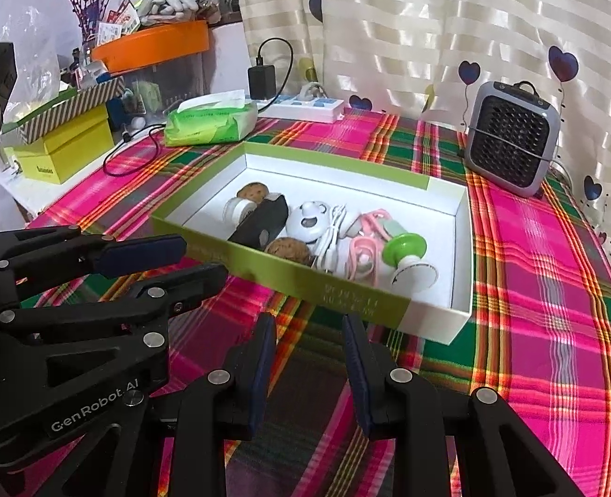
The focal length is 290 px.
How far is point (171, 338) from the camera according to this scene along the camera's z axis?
0.170 meters

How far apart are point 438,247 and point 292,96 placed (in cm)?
47.5

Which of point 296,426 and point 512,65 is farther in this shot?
point 512,65

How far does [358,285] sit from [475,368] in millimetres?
96

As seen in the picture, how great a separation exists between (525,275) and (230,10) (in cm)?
73.6

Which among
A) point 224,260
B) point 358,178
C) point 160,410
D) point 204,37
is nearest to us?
point 160,410

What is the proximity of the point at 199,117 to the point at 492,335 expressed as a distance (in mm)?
454

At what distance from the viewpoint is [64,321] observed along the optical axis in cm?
6.5

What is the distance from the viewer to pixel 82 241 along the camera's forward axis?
0.369 ft

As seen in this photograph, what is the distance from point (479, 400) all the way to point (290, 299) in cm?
14.4

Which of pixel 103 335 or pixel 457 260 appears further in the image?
pixel 457 260

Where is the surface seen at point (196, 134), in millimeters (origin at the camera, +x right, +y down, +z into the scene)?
(-156, -164, 370)

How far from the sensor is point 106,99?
37.9 centimetres

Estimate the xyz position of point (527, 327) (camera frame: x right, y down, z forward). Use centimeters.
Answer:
(16.8, 6.0, 16.3)

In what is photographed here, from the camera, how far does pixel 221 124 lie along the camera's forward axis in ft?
1.236

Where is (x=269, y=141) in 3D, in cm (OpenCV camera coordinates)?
(-5.1, -15.2, 38.7)

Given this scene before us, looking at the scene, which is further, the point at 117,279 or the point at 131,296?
the point at 117,279

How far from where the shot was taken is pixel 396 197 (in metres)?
0.269

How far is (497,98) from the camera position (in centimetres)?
25.3

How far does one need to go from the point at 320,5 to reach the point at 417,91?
0.242 meters

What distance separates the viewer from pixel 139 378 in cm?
6.9

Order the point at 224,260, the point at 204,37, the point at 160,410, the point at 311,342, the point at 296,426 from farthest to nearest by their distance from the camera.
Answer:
the point at 204,37 → the point at 224,260 → the point at 311,342 → the point at 296,426 → the point at 160,410

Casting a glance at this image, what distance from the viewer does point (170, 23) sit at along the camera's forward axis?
0.380 m
